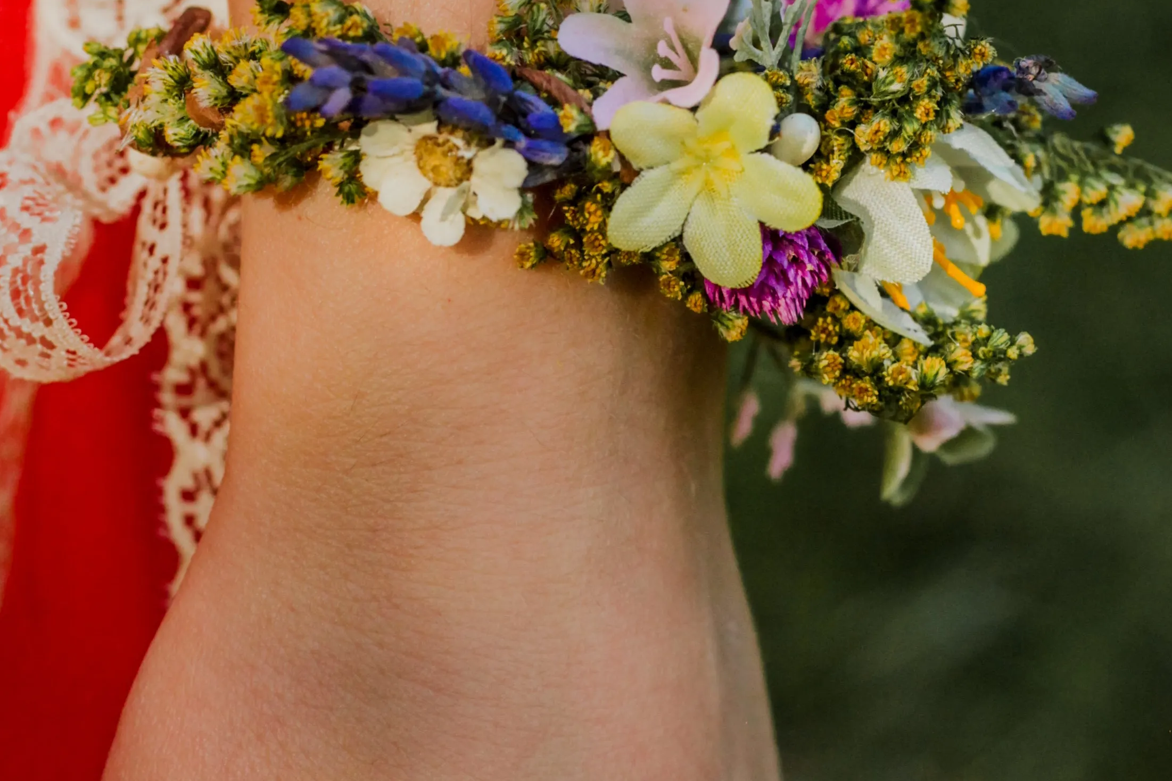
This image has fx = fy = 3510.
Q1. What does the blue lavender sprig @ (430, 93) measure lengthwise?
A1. 1.2 inches.

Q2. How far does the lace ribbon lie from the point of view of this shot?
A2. 15.5 inches.

